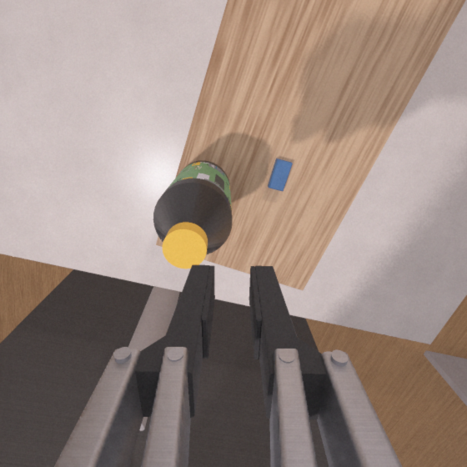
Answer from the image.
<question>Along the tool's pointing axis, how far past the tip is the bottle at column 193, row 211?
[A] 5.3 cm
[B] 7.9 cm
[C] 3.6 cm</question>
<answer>B</answer>
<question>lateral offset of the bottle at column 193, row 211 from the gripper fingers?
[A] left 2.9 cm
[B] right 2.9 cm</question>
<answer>A</answer>
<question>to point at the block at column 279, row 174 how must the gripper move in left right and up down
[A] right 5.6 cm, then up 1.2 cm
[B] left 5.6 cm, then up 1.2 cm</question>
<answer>A</answer>
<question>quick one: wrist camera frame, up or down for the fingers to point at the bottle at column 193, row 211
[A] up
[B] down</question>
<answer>A</answer>
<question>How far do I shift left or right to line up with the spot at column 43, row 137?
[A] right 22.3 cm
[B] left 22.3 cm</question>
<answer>B</answer>
